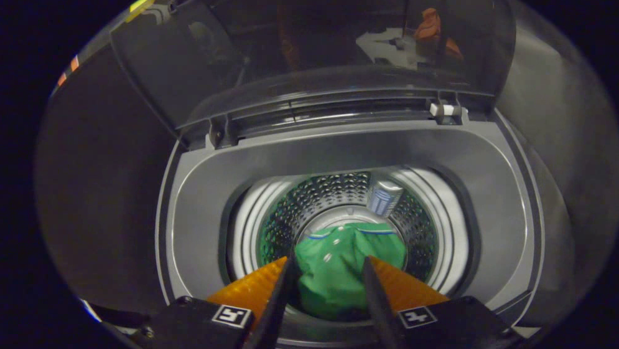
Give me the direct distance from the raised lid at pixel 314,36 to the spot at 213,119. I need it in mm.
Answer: 139
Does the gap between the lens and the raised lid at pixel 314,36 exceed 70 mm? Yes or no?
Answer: yes
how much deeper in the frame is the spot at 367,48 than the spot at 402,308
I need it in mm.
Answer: 66
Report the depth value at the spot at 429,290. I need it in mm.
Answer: 77
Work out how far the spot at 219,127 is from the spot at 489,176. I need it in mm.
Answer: 275
